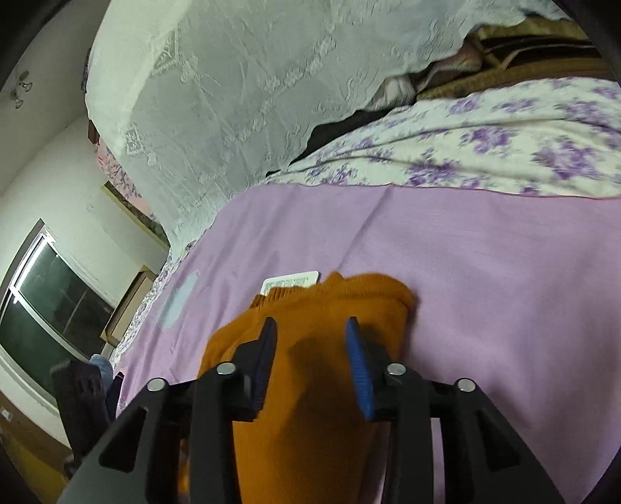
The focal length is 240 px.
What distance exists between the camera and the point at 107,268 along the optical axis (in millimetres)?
1266

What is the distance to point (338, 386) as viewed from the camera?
0.104 metres

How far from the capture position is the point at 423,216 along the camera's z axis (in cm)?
18.3

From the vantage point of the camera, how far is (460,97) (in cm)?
27.9

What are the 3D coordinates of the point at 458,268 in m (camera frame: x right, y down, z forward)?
(0.093, 0.003, 0.133)

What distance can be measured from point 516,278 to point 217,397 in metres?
0.154

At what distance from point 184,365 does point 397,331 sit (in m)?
0.286

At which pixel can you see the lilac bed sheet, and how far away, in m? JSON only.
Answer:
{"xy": [484, 290], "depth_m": 0.112}

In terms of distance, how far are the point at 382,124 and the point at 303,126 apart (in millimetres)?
266

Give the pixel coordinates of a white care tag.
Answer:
(291,280)

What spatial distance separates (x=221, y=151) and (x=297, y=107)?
0.978 ft

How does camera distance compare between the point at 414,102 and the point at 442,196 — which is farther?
the point at 414,102

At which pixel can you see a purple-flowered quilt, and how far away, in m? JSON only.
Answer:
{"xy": [484, 144], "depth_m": 0.161}

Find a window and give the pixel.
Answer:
[50, 302]

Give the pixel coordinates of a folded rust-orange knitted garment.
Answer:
(302, 446)

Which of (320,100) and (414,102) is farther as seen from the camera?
(320,100)

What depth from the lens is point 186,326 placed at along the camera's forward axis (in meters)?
0.338

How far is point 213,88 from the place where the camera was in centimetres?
47.8

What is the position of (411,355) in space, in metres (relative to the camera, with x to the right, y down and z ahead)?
(0.055, 0.052, 0.120)

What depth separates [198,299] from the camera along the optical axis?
1.214 ft

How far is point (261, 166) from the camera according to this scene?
662 millimetres
